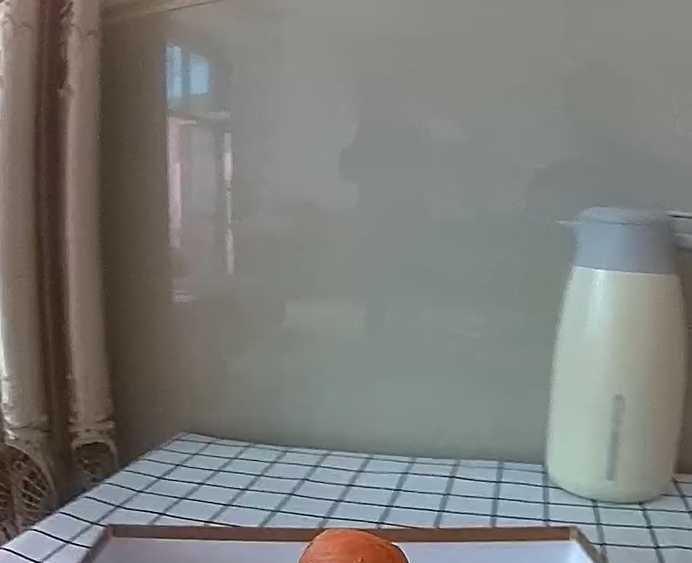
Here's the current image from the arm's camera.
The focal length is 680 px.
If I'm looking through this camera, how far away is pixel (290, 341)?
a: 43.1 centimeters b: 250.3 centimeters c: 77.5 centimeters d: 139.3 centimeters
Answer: c: 77.5 centimeters
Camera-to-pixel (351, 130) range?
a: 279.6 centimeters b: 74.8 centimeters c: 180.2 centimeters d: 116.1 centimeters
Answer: b: 74.8 centimeters
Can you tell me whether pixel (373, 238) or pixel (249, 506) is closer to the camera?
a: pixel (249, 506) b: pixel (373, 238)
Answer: a: pixel (249, 506)
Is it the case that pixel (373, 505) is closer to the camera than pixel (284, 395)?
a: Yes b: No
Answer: a: Yes
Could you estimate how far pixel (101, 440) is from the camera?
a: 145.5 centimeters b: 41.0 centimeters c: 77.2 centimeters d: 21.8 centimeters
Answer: c: 77.2 centimeters
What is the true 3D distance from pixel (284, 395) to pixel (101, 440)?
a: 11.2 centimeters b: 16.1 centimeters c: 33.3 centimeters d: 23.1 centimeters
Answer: d: 23.1 centimeters
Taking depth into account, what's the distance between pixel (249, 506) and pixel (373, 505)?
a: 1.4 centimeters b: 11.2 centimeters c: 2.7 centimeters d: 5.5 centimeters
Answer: b: 11.2 centimeters
